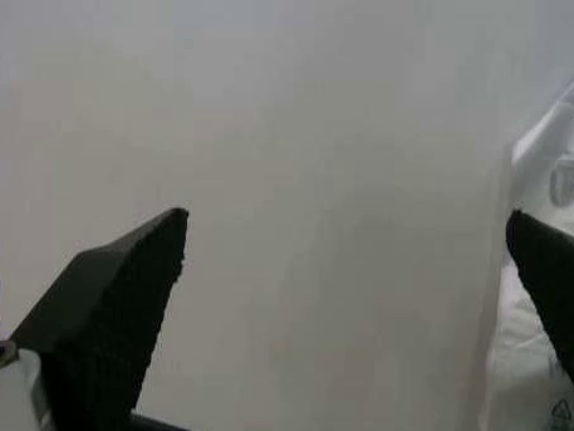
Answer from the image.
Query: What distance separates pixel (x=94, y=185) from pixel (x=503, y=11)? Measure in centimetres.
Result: 49.4cm.
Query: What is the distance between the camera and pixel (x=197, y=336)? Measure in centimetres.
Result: 53.2cm.
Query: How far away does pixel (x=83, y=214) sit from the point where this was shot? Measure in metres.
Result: 0.543m.
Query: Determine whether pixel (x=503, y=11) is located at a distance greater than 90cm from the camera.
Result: No.
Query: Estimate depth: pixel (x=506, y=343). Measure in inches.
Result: 16.6in.
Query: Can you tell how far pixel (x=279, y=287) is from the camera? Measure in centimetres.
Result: 49.6cm.
